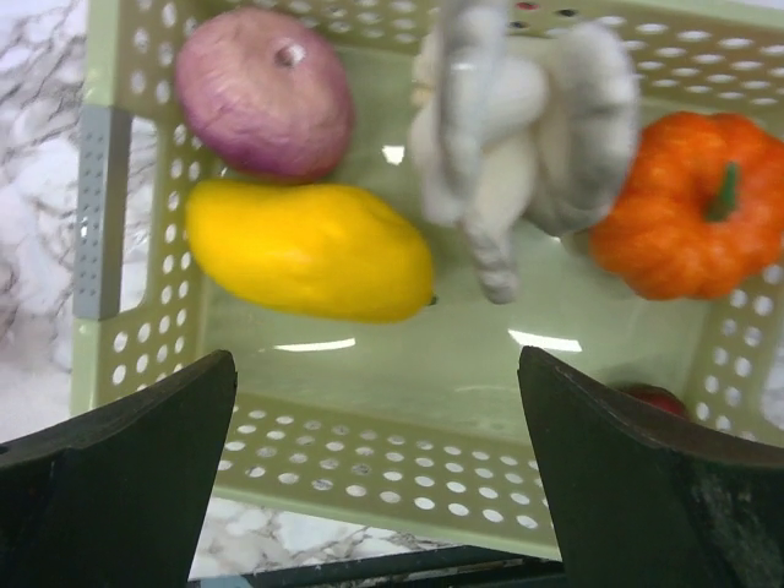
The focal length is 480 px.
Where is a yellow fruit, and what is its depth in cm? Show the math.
Pixel: (325, 250)
Edge pixels: (188, 241), (431, 259)
Apparent span = sqrt((431 - 188)**2 + (259 - 241)**2) = 244 px
True span ~ 10.9 cm
Depth = focal length * true span / apparent span = 480 * 10.9 / 244 = 21.4 cm
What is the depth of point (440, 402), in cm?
26.7
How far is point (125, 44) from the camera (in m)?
0.168
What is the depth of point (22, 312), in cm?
27.5
